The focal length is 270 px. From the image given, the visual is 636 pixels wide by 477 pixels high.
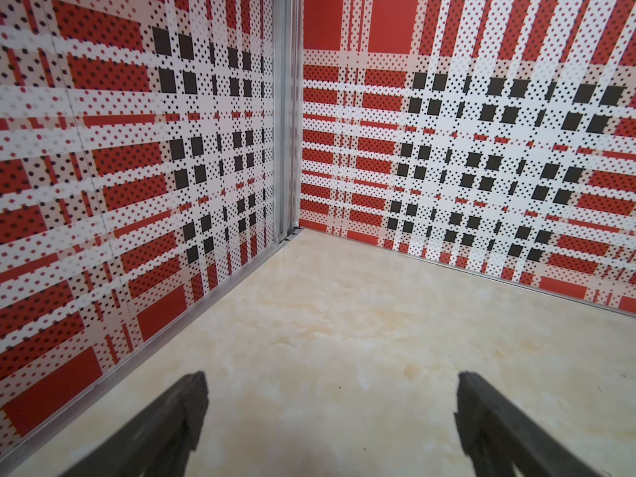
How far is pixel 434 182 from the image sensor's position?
45.3cm

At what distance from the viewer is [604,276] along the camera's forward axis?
41.9 centimetres

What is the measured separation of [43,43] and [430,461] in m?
0.406

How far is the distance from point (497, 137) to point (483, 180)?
62 millimetres

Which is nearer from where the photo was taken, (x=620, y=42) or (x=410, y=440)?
(x=410, y=440)

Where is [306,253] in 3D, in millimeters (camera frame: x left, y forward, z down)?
(20, 488, 24)

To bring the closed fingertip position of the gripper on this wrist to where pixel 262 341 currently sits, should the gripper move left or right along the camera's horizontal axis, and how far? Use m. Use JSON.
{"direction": "left", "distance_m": 0.063}

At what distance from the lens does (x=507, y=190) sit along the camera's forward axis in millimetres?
419

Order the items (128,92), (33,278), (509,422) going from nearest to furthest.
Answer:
(509,422) → (33,278) → (128,92)

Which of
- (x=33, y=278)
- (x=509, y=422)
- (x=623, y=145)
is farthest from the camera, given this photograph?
(x=623, y=145)

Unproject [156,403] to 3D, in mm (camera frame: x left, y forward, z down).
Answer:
(47, 81, 45)

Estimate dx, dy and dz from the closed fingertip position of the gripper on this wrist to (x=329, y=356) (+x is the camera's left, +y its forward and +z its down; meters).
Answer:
(-0.009, 0.185, 0.066)

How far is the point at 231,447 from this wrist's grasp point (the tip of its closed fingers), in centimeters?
16.0

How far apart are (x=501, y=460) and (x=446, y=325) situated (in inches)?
11.21

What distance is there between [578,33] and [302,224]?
49.2cm

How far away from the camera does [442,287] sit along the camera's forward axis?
0.417 m

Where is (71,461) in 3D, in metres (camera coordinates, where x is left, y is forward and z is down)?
(0.179, 0.201, 0.151)

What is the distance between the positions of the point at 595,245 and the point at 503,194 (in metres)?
0.156

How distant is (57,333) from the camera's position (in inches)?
9.91

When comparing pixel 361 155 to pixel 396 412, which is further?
pixel 361 155

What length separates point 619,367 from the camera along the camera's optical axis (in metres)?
0.293

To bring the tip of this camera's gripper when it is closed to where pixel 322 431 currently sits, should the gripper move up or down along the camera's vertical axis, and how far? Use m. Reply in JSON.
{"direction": "down", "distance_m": 0.096}

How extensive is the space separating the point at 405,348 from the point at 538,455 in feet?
0.829

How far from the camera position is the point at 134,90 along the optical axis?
0.259m

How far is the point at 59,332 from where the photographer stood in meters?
0.252

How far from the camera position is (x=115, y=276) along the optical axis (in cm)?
28.6

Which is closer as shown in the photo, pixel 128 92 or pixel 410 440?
pixel 410 440
